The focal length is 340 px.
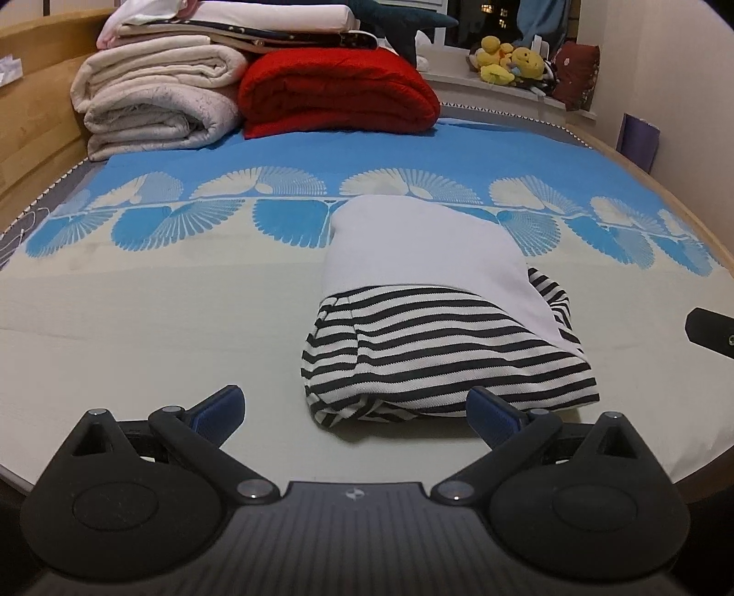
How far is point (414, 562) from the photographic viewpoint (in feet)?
0.14

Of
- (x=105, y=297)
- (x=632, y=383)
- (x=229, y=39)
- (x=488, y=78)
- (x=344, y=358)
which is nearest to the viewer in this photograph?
(x=344, y=358)

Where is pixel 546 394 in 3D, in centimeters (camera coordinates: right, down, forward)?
(16.2, 7.3, 25.6)

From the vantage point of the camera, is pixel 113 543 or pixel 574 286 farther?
pixel 574 286

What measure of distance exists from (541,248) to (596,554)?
56.5 centimetres

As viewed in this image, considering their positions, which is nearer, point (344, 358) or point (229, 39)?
point (344, 358)

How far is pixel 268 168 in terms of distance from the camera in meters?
0.70

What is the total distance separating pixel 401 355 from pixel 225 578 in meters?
0.23

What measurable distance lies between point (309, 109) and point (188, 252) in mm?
622

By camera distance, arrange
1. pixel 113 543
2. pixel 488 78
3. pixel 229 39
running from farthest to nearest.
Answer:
pixel 488 78 > pixel 229 39 > pixel 113 543

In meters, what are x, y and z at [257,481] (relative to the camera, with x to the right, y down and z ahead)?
(-0.021, 0.036, 0.063)

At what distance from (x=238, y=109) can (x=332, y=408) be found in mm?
957

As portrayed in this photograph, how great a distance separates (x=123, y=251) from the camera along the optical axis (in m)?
0.48

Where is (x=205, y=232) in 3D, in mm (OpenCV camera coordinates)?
(-251, -126, 512)

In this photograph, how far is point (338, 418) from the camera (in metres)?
0.28

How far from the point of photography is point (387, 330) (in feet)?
0.93

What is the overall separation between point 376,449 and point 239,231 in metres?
0.40

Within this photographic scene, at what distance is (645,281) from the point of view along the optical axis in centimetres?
46.7

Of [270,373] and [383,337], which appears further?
[270,373]

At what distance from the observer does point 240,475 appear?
6.5 cm

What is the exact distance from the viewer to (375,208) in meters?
0.39

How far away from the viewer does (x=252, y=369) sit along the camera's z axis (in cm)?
33.2

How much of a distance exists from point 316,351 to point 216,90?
0.92 metres
